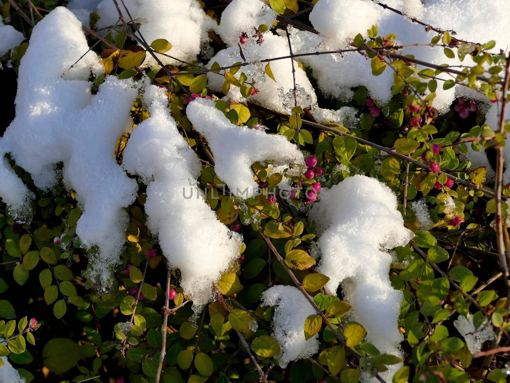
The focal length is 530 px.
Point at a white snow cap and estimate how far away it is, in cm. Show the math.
Position in the image: (178, 201)
Edges: (145, 94), (212, 298)
Apparent size = √((212 − 145)² + (298 − 94)²) = 215 px
Actual size ≈ 14.5 cm
Distance from the camera = focal length × actual size ÷ apparent size = 530 × 14.5 ÷ 215 = 35.7 cm
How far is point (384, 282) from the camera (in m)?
0.353
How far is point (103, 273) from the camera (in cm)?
37.7
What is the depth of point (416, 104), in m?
0.296
